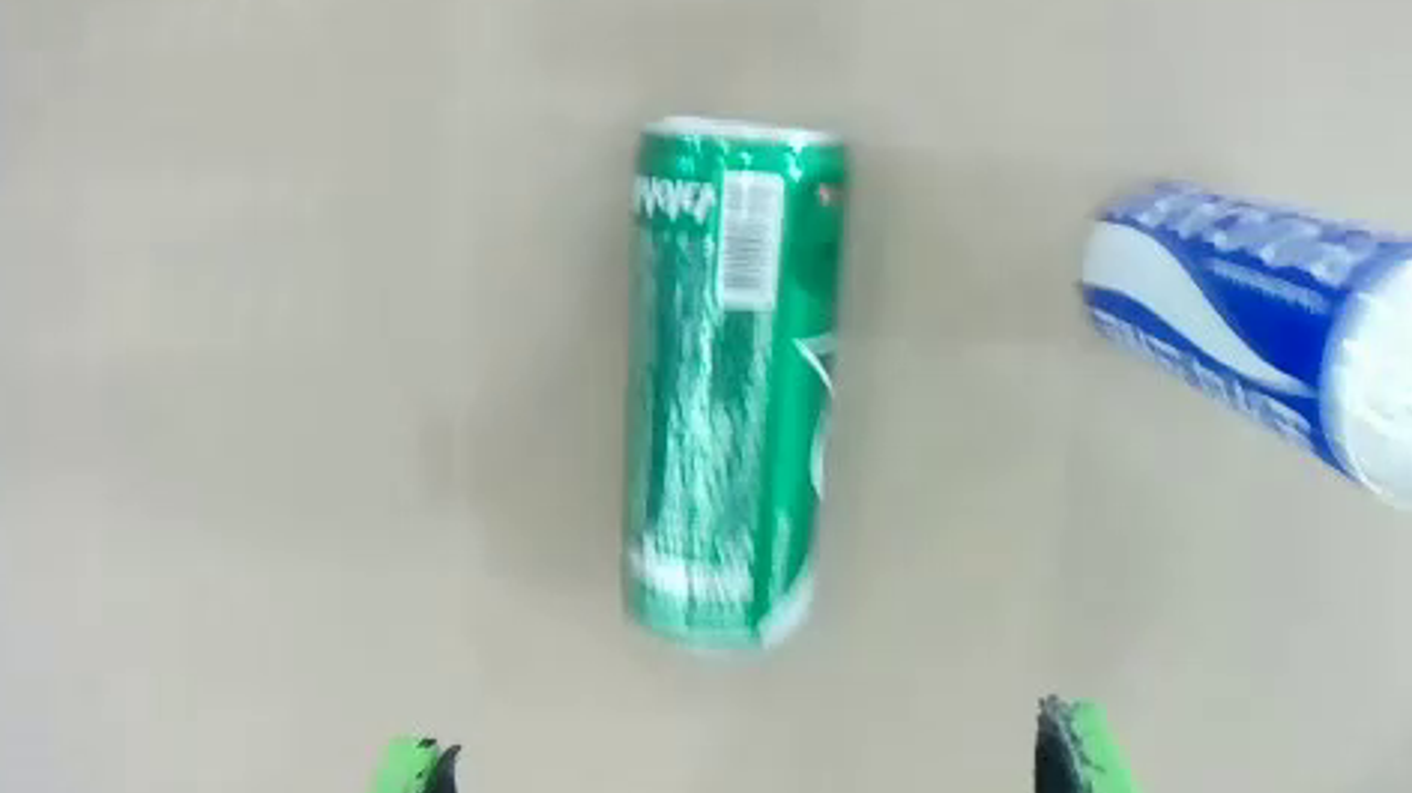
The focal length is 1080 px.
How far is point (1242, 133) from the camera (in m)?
0.29
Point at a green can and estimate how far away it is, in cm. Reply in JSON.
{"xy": [734, 201], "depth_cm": 23.5}
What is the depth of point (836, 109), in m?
0.28
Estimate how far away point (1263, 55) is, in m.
0.29
